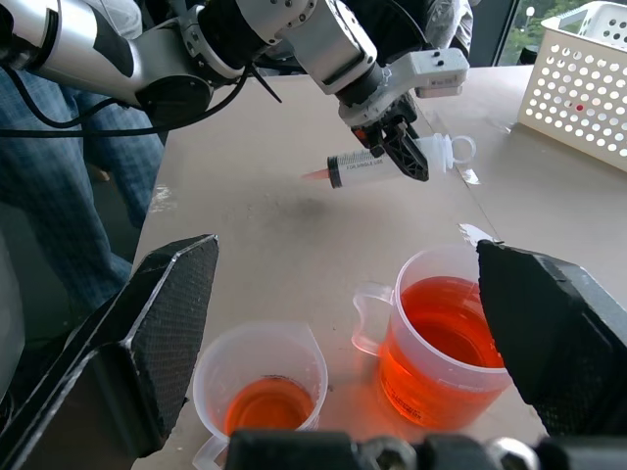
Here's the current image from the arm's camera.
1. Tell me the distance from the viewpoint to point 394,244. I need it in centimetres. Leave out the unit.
39.1
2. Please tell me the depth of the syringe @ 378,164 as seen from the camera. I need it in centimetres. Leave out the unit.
39.7
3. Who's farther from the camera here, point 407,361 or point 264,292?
point 264,292
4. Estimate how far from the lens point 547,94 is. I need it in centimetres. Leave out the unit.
50.3
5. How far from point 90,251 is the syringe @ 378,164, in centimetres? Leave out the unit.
74.5
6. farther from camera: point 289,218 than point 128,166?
no
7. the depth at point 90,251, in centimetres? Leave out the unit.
87.2
